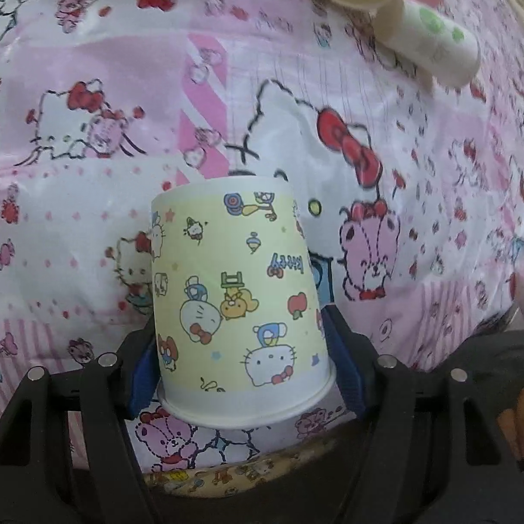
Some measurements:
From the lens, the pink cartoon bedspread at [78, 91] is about 11.3 centimetres away.
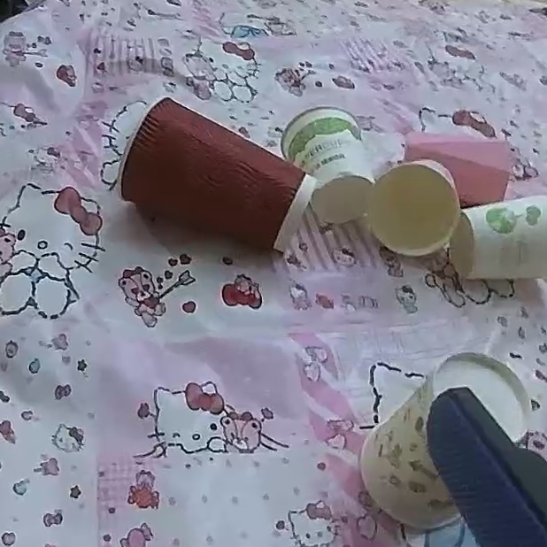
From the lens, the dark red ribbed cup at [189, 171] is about 37.0 centimetres away.
